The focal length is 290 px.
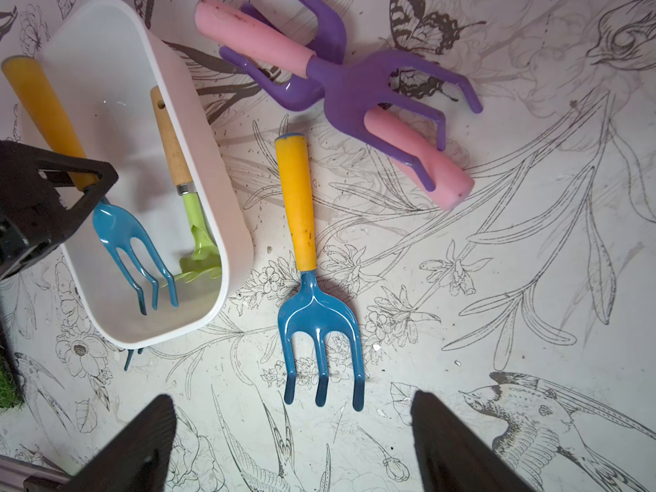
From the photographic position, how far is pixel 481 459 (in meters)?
0.071

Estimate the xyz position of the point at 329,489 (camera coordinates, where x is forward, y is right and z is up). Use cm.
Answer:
(28.1, -0.1, -21.8)

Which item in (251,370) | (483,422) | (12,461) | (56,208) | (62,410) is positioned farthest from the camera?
(12,461)

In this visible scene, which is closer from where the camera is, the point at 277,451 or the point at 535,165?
the point at 535,165

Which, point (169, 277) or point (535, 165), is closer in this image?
point (535, 165)

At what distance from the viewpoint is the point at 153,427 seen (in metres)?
0.077

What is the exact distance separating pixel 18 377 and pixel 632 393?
27.23 inches

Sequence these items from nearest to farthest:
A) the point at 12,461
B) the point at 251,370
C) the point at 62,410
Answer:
the point at 251,370 → the point at 62,410 → the point at 12,461

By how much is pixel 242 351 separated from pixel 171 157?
0.600 feet

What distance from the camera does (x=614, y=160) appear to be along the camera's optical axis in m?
0.200

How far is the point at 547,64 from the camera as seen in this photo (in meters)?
0.200

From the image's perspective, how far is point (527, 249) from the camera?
21.7 centimetres

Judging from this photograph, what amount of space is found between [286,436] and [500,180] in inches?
10.93

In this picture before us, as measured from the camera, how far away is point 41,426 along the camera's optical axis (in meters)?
0.388

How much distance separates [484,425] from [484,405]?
0.62 inches

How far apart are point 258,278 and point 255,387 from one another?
0.106m

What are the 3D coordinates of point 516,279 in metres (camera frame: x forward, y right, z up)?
(0.221, 0.129, -0.022)

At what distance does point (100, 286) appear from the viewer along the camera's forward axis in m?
0.248

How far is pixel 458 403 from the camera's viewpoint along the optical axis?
24.2 cm

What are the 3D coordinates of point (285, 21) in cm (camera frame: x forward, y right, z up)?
(23.0, -3.5, 16.7)

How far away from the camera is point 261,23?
20.7 centimetres

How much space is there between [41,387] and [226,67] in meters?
0.488
